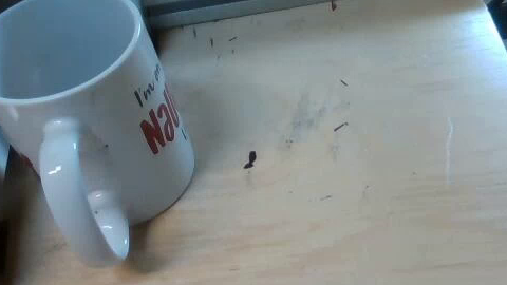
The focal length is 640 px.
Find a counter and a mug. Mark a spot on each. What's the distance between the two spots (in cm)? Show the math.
Counter: at (392, 212), depth: about 33.4 cm
Mug: at (75, 96), depth: about 27.4 cm
Offset across the image: about 14.9 cm
Depth offset = 33.4 - 27.4 = 6.0 cm
Distance = sqrt(offset across the image^2 + depth offset^2) = sqrt(14.9^2 + 6.0^2) = 16.1 cm
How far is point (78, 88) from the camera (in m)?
0.27
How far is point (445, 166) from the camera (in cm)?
34.8
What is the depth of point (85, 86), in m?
0.27
